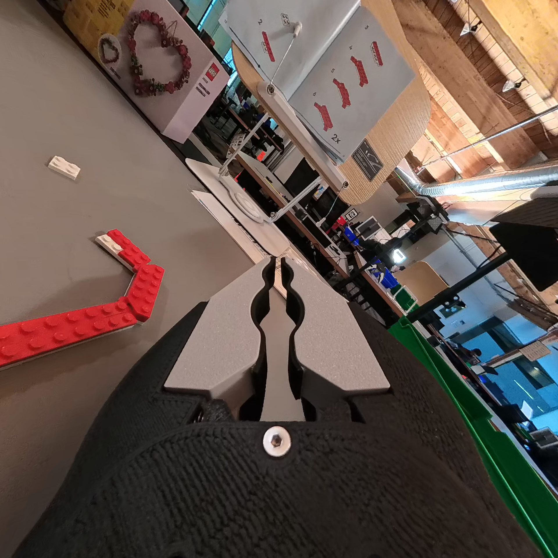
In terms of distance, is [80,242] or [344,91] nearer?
[80,242]

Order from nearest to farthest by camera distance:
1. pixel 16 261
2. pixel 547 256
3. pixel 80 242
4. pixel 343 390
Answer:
1. pixel 343 390
2. pixel 16 261
3. pixel 80 242
4. pixel 547 256

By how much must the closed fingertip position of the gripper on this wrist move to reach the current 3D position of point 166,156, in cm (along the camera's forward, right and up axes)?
(19.2, -16.6, 16.7)

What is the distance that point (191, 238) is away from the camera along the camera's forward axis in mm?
256

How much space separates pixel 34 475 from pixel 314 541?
0.346ft

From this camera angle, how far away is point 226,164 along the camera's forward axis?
1.428 feet

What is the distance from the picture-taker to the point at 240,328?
84 millimetres

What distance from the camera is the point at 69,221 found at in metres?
0.158

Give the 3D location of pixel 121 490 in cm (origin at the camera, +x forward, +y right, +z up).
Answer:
(4.4, -2.9, -3.9)

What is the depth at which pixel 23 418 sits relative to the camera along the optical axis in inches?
3.50

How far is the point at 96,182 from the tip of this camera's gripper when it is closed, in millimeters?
178

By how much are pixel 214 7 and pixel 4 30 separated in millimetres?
7067

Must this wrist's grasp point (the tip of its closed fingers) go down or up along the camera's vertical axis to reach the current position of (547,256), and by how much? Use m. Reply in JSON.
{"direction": "up", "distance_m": 0.029}

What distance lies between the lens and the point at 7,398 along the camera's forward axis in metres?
0.090

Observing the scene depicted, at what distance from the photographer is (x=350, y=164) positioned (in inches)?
17.13

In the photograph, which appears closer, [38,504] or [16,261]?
[38,504]

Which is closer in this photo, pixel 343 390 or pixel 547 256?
pixel 343 390

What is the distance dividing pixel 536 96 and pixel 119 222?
4.734 meters

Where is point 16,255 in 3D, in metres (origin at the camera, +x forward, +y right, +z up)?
(0.123, -0.137, 0.013)

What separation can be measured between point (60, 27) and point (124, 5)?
4.48 inches

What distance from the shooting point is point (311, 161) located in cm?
40.6

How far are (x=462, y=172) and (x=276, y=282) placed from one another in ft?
19.932

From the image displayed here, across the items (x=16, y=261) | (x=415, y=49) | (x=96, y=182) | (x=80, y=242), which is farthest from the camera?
(x=415, y=49)

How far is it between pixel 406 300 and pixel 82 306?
2.022 metres

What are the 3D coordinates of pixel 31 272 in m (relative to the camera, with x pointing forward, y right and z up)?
(0.122, -0.129, 0.003)

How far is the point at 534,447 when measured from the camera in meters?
3.717

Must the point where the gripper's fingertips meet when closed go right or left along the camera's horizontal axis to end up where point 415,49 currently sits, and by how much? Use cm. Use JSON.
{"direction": "right", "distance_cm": 196.3}
